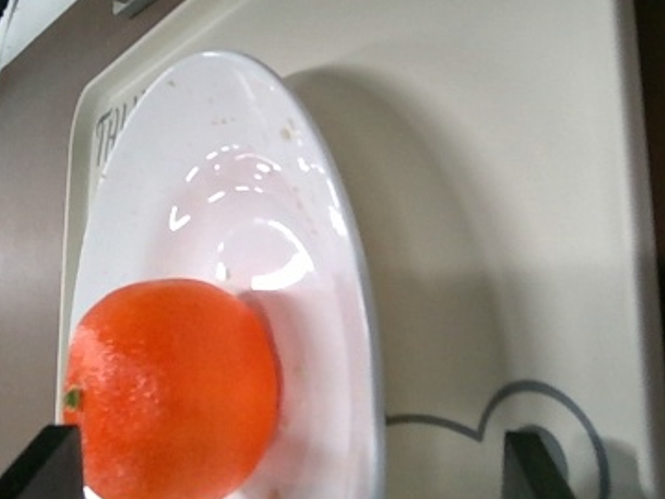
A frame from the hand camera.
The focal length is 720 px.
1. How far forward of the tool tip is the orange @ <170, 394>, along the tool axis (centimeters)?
4.0 cm
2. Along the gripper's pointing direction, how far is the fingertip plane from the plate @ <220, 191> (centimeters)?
10.2 cm
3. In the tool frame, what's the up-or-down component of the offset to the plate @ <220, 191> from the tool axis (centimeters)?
Up: 4.6 cm
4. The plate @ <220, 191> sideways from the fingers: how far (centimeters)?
Left: 3.4 cm
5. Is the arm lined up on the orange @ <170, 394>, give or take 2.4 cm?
Nope
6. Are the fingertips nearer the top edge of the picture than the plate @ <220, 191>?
Nope
